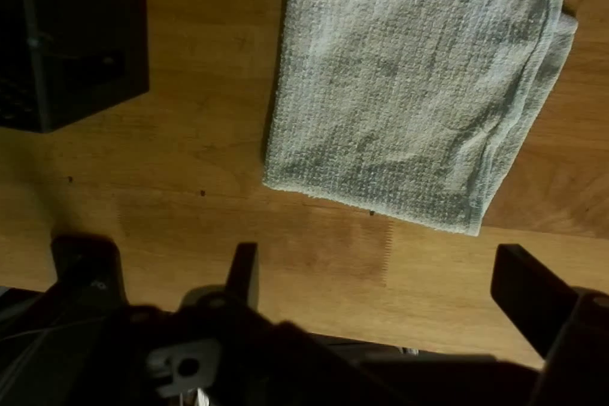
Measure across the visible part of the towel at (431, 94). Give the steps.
Physical size ≈ 20.4 cm
Opposite edges: (276, 73), (540, 110)
Apparent size = √((540 − 276)² + (110 − 73)²) = 267 px
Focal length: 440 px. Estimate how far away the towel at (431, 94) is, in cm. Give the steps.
Distance from the camera = focal length × physical size / apparent size = 440 × 20.4 / 267 = 33.6 cm
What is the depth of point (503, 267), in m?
0.153
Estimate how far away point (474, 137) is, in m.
0.341
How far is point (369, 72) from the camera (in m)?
0.343
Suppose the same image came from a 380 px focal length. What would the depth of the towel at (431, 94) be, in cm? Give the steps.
Distance from the camera = focal length × physical size / apparent size = 380 × 20.4 / 267 = 29.0 cm
